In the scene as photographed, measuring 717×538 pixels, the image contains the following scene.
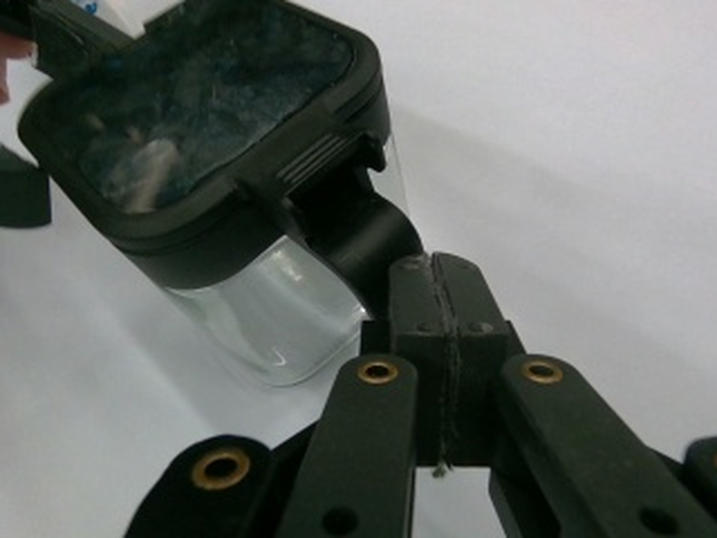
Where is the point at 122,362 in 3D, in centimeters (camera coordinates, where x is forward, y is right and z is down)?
(18.8, -8.8, 3.5)

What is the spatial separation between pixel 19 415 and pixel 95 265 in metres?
0.066

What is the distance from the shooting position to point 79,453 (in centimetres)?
17.1

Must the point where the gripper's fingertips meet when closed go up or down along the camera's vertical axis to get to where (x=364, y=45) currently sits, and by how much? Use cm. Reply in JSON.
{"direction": "up", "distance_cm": 5.8}

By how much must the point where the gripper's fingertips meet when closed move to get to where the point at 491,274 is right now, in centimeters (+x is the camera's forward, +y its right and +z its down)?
(5.8, 3.1, -0.4)

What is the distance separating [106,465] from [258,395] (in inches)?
2.15

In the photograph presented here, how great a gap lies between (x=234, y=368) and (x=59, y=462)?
6.5 cm

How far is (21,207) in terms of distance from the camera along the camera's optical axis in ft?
0.405

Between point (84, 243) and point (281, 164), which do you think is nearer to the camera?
point (281, 164)

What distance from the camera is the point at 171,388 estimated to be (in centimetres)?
17.6

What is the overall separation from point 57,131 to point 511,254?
0.459 feet

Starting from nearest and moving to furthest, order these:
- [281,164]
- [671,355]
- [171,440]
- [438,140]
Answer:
[281,164]
[671,355]
[171,440]
[438,140]

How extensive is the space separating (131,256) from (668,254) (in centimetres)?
16.0

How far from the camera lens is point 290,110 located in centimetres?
10.9

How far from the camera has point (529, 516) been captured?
6.2 centimetres

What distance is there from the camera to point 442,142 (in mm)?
211

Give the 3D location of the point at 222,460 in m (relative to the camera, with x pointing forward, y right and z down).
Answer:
(0.058, -0.016, 0.022)

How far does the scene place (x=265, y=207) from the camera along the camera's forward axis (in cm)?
10.0

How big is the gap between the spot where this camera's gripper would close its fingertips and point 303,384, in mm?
71

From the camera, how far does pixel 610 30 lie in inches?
8.90

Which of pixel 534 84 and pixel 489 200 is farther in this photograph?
pixel 534 84

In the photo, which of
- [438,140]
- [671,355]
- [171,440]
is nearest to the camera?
[671,355]

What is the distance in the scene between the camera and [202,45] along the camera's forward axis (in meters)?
0.125

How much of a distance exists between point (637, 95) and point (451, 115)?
79 mm

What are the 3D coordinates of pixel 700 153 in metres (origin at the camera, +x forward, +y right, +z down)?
(0.175, 0.130, -0.044)

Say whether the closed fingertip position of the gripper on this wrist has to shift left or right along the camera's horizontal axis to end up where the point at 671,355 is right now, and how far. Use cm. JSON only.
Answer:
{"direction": "right", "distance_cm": 7.7}

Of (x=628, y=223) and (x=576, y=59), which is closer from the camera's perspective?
(x=628, y=223)
